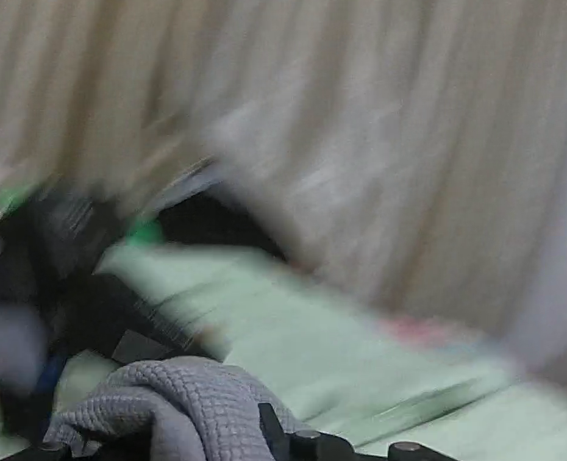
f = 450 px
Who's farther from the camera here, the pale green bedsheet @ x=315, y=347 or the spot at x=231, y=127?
the spot at x=231, y=127
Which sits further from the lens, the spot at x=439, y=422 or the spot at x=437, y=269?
the spot at x=437, y=269
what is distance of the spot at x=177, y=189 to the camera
98.4cm
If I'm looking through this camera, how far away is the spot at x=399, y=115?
110.9cm
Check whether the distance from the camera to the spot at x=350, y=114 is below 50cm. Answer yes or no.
no
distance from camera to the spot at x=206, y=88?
97.2cm
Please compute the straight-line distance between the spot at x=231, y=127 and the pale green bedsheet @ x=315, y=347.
54.7cm
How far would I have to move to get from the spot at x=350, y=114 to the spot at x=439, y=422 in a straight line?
74.2cm
